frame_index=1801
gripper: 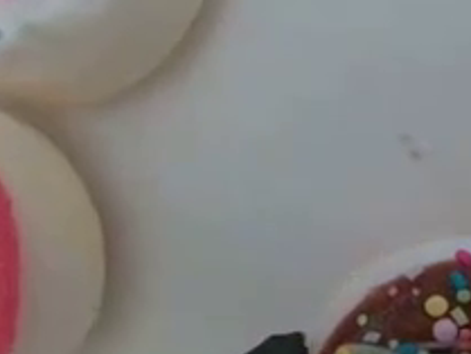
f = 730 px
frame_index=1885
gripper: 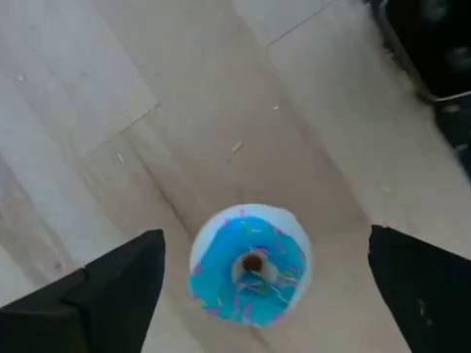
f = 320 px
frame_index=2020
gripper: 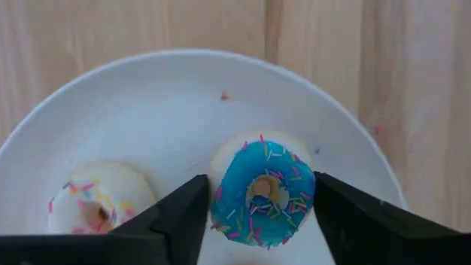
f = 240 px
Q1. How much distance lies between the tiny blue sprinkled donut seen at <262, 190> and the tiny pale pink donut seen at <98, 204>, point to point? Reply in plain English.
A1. The distance of the tiny blue sprinkled donut seen at <262, 190> from the tiny pale pink donut seen at <98, 204> is about 74 mm.

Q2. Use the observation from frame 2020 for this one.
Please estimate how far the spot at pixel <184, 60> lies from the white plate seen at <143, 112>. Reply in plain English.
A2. Taking depth into account, the spot at pixel <184, 60> and the white plate seen at <143, 112> are 30 mm apart.

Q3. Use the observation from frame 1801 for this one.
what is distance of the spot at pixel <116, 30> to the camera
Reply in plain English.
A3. The spot at pixel <116, 30> sits 109 mm from the camera.

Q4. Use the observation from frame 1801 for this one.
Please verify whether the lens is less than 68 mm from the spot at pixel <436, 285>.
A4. nope

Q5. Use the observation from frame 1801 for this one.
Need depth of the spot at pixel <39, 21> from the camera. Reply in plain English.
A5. From where the picture was taken, the spot at pixel <39, 21> is about 109 mm away.

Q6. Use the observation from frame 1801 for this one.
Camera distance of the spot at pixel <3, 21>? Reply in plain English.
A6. From the lens, the spot at pixel <3, 21> is about 110 mm away.

